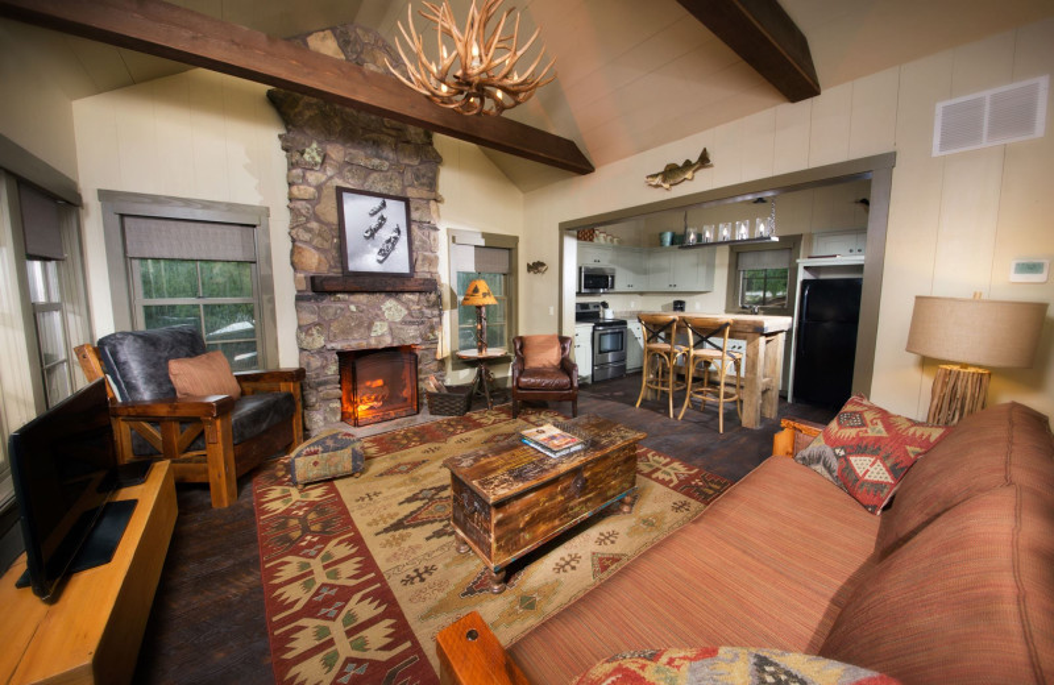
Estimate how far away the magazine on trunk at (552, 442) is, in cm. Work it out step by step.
Edge pixels: (520, 432), (583, 445)
Actual size ≈ 34.9 cm
Size in pixels = √((583 − 520)² + (445 − 432)²) = 64 px
Focal length ≈ 380 px
Distance = focal length × actual size ÷ size in pixels = 380 × 34.9 ÷ 64 = 207.2 cm
